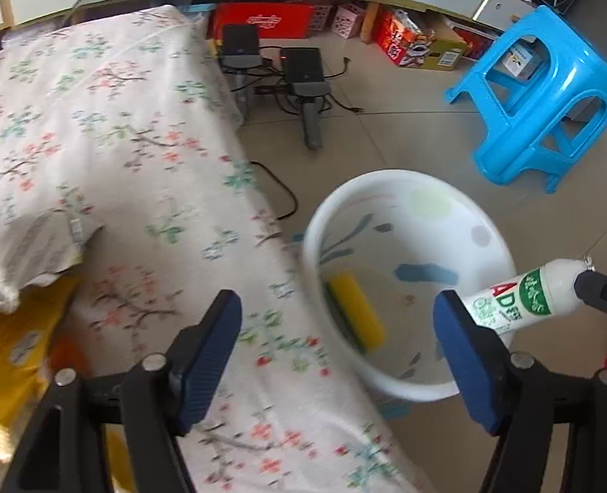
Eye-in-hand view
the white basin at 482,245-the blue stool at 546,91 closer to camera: white basin
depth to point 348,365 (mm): 185
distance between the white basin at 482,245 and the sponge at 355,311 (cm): 17.3
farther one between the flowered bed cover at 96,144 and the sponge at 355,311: sponge
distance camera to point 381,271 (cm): 41.1
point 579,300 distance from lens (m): 0.152
